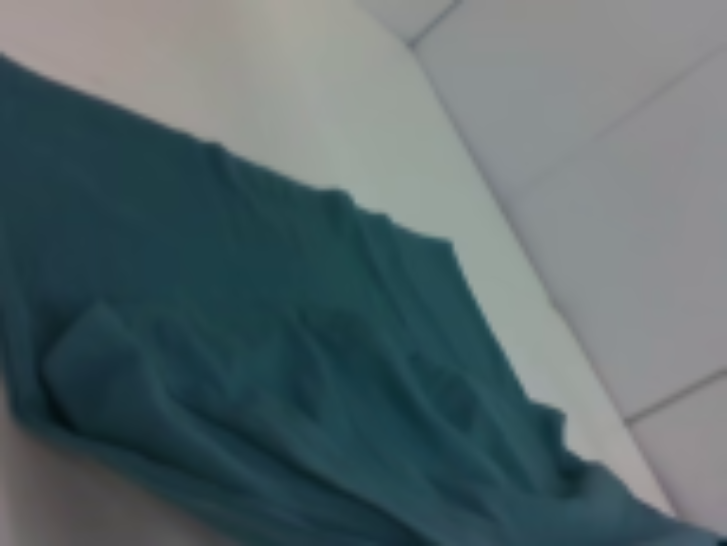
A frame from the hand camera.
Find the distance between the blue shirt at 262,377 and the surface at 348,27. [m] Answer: 0.770
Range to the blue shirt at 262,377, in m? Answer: 0.375
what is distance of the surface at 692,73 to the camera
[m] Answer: 0.989
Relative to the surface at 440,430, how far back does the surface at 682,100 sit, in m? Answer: 0.510
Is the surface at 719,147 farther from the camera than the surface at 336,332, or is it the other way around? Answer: surface at 719,147
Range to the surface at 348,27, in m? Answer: 1.020
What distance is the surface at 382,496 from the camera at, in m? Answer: 0.381
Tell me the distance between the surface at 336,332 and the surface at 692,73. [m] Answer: 0.787
